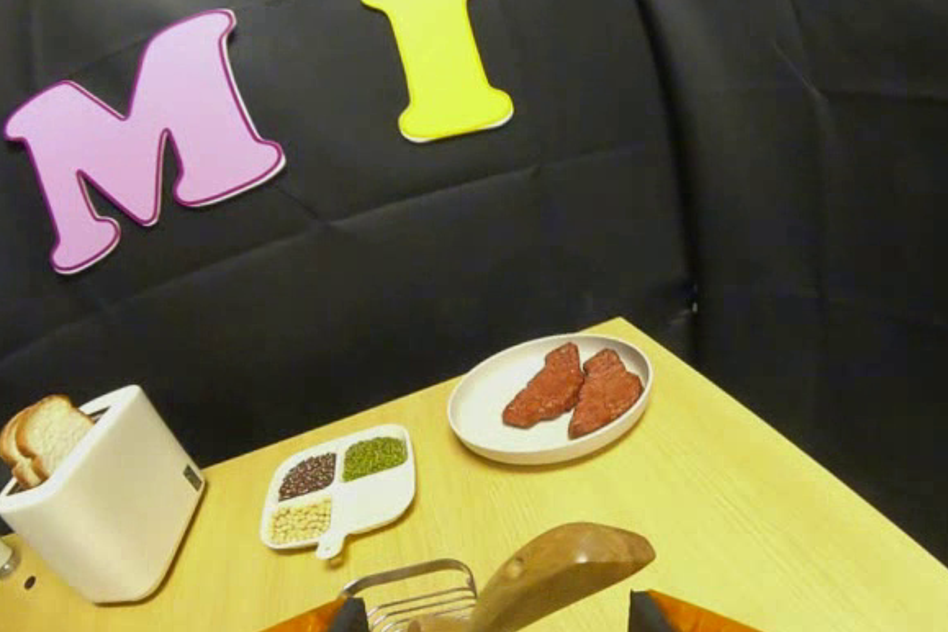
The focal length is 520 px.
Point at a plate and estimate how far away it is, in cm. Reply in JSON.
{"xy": [528, 447], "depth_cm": 46.4}
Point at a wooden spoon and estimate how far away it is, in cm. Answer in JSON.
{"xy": [578, 557], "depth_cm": 11.9}
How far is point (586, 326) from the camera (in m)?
0.846
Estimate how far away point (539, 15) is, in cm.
61.6
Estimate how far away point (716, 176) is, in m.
0.748
